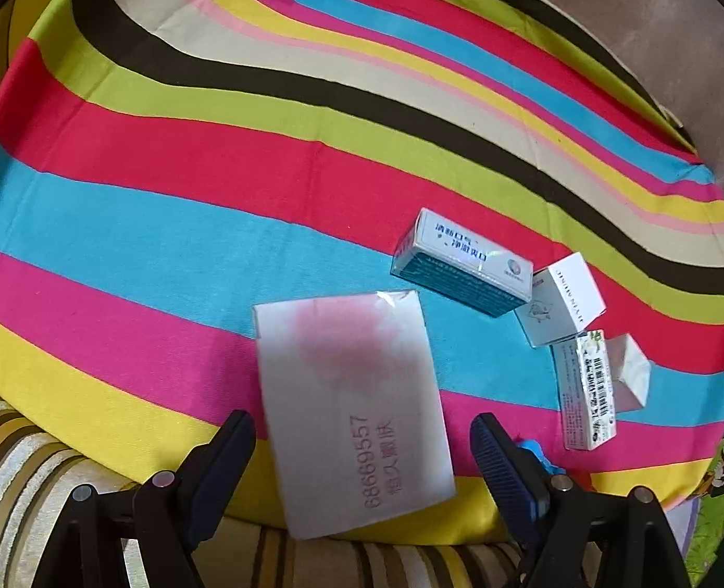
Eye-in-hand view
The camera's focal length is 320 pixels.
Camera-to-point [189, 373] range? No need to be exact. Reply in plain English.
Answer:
Depth: 0.13 m.
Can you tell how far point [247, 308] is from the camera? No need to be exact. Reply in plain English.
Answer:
Close to 0.14 m.
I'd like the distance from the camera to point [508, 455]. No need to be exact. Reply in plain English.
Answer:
The depth is 0.08 m.
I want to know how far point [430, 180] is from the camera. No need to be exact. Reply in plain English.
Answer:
0.21 m or so.
